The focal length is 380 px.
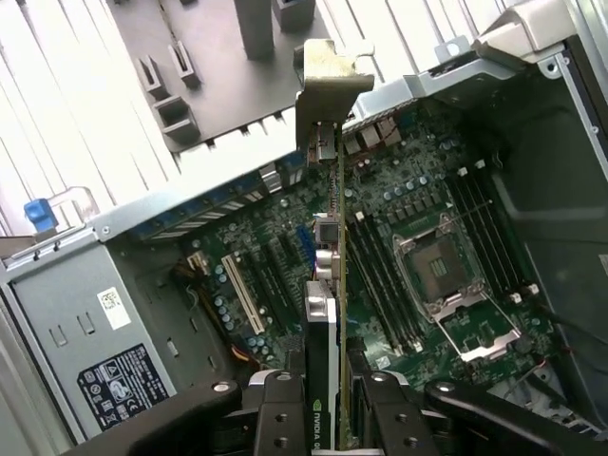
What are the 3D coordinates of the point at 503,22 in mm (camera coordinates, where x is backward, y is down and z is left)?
(-260, -148, -141)

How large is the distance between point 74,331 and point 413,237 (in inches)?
12.26

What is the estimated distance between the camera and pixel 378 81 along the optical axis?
41.1cm

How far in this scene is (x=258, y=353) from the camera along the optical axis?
0.390 m

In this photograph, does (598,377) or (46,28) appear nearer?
(598,377)

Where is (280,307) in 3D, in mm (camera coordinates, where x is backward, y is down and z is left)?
(-393, 78, 23)

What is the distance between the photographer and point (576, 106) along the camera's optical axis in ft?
0.814

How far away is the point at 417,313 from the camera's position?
0.396m

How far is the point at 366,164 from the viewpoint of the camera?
390 millimetres

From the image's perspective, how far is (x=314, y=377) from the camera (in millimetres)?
131

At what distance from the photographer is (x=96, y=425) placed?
0.244 meters

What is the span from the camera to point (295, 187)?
0.391 metres

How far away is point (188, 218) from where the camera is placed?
0.922 ft

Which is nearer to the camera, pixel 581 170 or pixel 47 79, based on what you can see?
pixel 581 170

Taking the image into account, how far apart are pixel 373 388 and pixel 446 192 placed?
333 millimetres

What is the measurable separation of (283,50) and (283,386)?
385mm

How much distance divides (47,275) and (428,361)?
14.07 inches

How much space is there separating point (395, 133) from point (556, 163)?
137 millimetres

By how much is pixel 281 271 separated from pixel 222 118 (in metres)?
0.176

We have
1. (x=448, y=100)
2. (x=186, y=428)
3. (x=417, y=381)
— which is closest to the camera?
(x=186, y=428)

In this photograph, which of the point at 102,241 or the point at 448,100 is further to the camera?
the point at 448,100

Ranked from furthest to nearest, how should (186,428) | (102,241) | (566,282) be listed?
(566,282) > (102,241) > (186,428)

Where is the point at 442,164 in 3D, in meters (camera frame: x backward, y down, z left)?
(-0.395, -0.072, -0.147)
